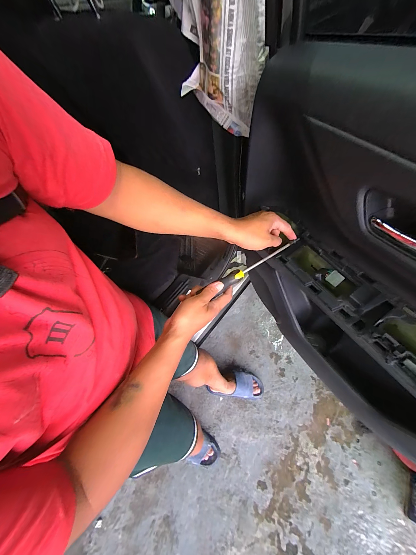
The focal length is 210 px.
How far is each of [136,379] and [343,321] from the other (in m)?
0.373

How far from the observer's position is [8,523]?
17.2 cm

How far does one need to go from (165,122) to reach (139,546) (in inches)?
62.46

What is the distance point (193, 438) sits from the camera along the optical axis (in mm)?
544

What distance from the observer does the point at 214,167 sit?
2.266 feet

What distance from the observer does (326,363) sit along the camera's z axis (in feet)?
1.838

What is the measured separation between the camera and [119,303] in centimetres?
34.5

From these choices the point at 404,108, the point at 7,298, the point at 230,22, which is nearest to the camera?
the point at 7,298

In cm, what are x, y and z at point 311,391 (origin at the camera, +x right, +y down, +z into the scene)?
(53.6, 59.6, 104.1)

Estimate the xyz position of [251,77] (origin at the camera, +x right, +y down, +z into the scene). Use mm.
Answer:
(94, -427, 457)

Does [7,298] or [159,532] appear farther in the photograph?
[159,532]

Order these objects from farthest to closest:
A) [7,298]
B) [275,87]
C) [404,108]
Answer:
[275,87] > [404,108] > [7,298]

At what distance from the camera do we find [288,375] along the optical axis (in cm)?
108.2

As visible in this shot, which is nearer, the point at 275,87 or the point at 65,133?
the point at 65,133

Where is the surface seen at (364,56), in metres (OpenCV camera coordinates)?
(0.191, -0.268, 0.260)

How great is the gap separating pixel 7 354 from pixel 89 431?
0.543 ft

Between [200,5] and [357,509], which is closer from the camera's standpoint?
[200,5]

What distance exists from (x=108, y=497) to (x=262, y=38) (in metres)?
0.784

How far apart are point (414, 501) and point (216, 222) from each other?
1.345 metres

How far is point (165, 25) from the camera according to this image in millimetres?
482

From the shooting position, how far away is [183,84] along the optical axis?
0.504 metres

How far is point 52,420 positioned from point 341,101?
1.752 feet

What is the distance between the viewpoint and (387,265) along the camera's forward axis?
31.8cm
